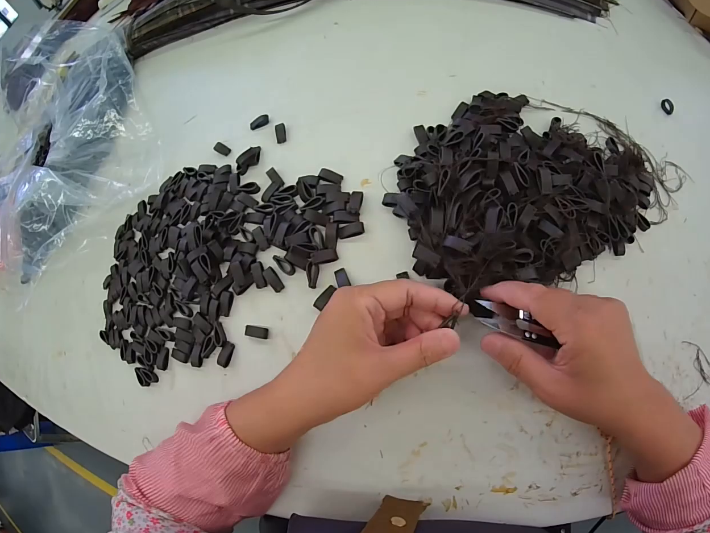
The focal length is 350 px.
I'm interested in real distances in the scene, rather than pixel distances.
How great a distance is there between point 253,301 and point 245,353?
0.155ft

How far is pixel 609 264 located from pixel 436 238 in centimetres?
16.6

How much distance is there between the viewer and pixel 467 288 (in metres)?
0.231

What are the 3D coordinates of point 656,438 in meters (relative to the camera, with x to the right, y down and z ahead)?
(0.196, 0.116, 0.144)

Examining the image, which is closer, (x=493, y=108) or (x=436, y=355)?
(x=436, y=355)

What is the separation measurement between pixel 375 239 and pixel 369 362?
0.124 m

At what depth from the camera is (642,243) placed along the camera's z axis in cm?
24.8

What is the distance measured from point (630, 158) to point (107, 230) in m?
0.591

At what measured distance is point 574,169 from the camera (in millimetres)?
241

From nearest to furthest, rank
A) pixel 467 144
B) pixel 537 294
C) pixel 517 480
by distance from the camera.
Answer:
pixel 537 294 → pixel 517 480 → pixel 467 144

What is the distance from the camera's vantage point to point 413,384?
261mm

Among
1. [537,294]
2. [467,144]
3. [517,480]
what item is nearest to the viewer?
[537,294]

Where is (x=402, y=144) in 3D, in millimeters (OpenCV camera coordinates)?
(43, -116, 316)

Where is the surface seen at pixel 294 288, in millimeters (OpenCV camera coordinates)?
(-53, 19, 300)

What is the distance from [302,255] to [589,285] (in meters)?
0.250

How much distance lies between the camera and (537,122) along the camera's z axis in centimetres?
29.0

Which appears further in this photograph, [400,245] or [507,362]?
[400,245]

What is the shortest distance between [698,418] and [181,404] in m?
0.486

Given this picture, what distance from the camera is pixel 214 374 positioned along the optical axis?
29.5 centimetres

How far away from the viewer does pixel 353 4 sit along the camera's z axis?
401 mm

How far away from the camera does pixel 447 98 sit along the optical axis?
0.322 meters

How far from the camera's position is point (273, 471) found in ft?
0.719

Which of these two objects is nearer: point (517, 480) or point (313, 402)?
point (313, 402)
